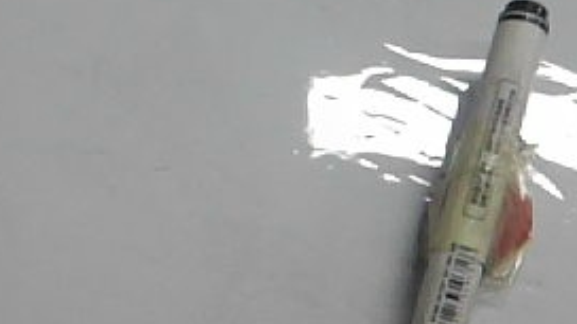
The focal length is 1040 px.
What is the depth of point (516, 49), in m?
0.31
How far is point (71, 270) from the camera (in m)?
0.32
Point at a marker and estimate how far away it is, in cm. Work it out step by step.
Location: (471, 229)
Edges: (429, 214), (497, 231)
Size in pixels = sqrt((497 - 429)^2 + (231 - 214)^2) = 70 px
True size ≈ 2.1 cm
Depth = focal length * true size / size in pixels = 1040 * 2.1 / 70 = 31.2 cm
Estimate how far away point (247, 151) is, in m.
0.33
